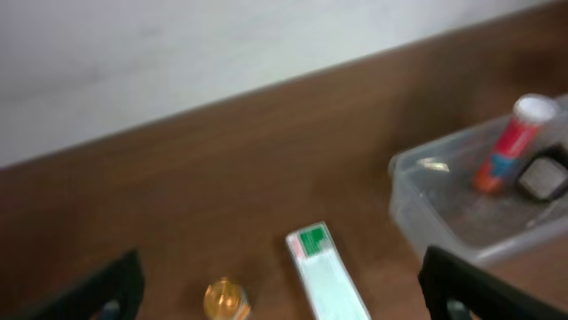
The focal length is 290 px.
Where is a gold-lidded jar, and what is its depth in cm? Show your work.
Position in the image: (225, 302)
Edges: (204, 298), (246, 298)
Size in the image = 246 - 204 = 42 px
Physical size ≈ 4.4 cm
Depth = focal length · physical size / size in the image = 290 · 4.4 / 42 = 30.4 cm
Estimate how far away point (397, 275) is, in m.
0.346
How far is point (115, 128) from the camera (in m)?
0.593
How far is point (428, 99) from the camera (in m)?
0.546
